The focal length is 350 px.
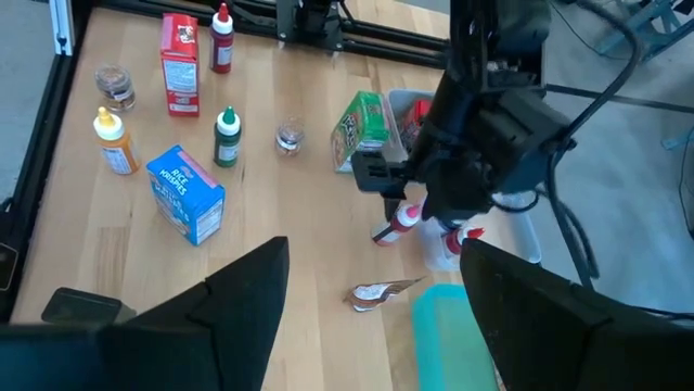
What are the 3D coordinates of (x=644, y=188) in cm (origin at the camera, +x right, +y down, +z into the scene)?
(197.2, -3.3, 229.7)

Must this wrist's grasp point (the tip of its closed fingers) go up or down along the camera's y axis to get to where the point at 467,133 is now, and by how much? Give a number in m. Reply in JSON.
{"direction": "up", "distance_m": 0.075}

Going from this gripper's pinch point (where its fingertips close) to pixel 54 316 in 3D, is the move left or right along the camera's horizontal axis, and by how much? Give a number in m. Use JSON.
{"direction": "left", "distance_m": 0.272}

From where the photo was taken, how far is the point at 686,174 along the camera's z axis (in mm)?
2524

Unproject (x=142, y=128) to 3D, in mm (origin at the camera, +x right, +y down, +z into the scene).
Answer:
(-289, -92, 500)

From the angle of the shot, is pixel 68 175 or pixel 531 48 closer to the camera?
pixel 531 48

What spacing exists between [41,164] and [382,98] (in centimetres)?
44.8

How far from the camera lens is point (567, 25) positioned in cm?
291.2

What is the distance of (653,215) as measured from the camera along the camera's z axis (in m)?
2.201

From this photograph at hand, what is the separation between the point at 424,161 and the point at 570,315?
32.6cm

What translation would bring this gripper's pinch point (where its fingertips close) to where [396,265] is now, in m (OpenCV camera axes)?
(0.068, 0.092, 0.431)

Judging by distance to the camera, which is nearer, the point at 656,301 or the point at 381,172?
the point at 381,172

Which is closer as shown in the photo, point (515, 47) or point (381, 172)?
point (515, 47)

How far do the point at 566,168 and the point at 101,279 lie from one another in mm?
2365

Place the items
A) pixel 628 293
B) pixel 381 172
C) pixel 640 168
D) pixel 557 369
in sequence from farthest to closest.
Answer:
pixel 640 168
pixel 628 293
pixel 381 172
pixel 557 369

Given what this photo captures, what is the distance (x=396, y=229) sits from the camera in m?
0.489

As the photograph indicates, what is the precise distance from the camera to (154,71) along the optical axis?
1.788 ft

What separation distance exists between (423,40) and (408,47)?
0.128ft

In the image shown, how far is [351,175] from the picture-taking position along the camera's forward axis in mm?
583

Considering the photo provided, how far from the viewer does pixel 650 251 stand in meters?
2.042

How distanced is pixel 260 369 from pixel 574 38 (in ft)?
11.800

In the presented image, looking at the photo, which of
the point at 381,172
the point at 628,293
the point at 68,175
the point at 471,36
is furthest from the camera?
the point at 628,293

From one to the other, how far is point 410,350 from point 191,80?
0.471 metres

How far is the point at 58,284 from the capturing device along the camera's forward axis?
394mm

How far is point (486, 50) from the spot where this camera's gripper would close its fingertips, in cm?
25.2

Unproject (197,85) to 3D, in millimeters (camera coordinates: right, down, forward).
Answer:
(-200, -147, 476)

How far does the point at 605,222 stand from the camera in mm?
2021
